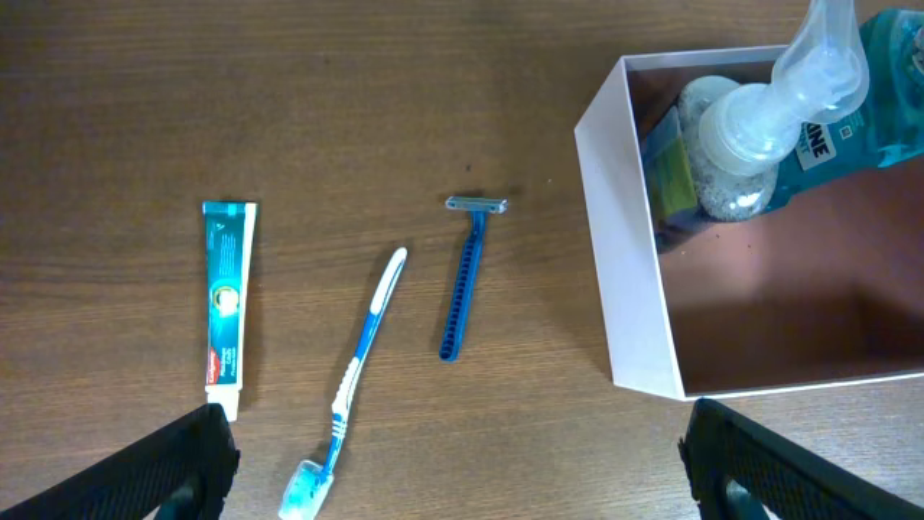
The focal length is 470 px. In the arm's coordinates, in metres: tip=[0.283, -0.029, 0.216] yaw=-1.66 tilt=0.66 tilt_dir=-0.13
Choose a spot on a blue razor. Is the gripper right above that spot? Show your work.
Blue razor: pixel (480, 207)
Spot straight below the gripper: (449, 377)
Gap right in the image ≈ 0.019 m
Gap up in the image ≈ 0.116 m
Image right, in the arm's axes = (cos(yaw), sin(yaw)) = (cos(-1.66), sin(-1.66)) = (-0.089, -0.996)
Image up, in the arm's axes = (-sin(yaw), cos(yaw)) = (0.996, -0.089)
Move = gap right * image right + gap up * image up = 0.019 * (-0.089, -0.996) + 0.116 * (0.996, -0.089) = (0.114, -0.029) m
Goal = tip + move = (0.283, -0.029) + (0.114, -0.029) = (0.397, -0.058) m
Distance to move = sqrt(0.114^2 + (-0.029)^2) = 0.118 m
Lined up (within 0.02 m)? 0.118 >= 0.02, so no
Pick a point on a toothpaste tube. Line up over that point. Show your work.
Toothpaste tube: pixel (228, 215)
Spot straight below the gripper: (449, 377)
Gap right in the image ≈ -0.152 m
Gap up in the image ≈ 0.106 m
Image right, in the arm's axes = (cos(yaw), sin(yaw)) = (cos(-1.66), sin(-1.66)) = (-0.089, -0.996)
Image up, in the arm's axes = (-sin(yaw), cos(yaw)) = (0.996, -0.089)
Move = gap right * image right + gap up * image up = -0.152 * (-0.089, -0.996) + 0.106 * (0.996, -0.089) = (0.119, 0.142) m
Goal = tip + move = (0.283, -0.029) + (0.119, 0.142) = (0.402, 0.113) m
Distance to move = sqrt(0.119^2 + 0.142^2) = 0.185 m
Already lined up (within 0.02 m)? 0.185 >= 0.02, so no
